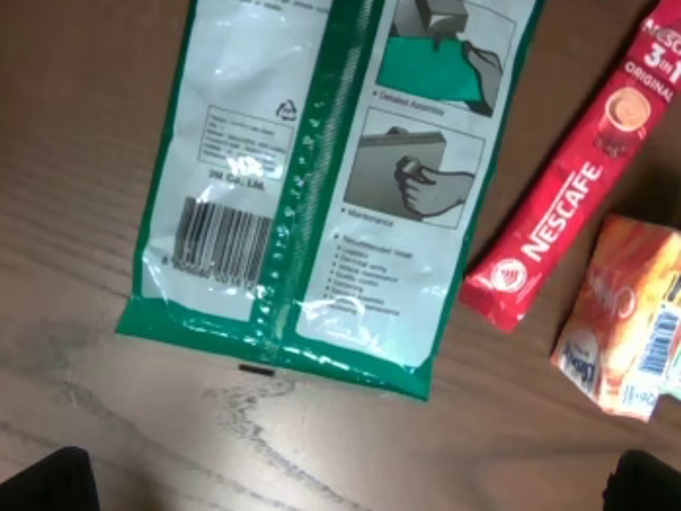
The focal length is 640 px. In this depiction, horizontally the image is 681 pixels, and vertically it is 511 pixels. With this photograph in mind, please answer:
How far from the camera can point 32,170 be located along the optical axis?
26.4 centimetres

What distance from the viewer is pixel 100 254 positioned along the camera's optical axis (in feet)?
0.897

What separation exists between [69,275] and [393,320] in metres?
0.141

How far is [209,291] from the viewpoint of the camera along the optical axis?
264mm

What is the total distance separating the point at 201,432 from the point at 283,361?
57 millimetres

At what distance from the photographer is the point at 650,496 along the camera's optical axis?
3.25 inches

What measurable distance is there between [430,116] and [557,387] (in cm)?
14.3

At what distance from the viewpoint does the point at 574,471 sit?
30.7 cm

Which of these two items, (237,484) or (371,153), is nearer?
(371,153)

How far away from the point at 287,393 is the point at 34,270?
4.85 inches

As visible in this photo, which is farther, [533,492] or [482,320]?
[533,492]

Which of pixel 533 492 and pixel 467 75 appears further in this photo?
pixel 533 492

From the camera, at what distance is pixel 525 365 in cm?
29.4

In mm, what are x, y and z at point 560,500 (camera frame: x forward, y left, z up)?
(310, -109, -121)

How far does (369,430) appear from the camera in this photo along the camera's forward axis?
297 millimetres

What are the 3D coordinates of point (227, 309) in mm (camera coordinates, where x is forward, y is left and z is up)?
(266, 47, -23)

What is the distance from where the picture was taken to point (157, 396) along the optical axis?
11.36 inches

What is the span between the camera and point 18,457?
29.2 cm

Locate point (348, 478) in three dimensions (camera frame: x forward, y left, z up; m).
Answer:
(0.302, -0.004, -0.107)

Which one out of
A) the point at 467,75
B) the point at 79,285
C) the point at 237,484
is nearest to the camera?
the point at 467,75

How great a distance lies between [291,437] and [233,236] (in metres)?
0.102

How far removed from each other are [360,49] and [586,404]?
0.194 meters

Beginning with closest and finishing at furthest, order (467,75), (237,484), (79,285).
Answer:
(467,75), (79,285), (237,484)
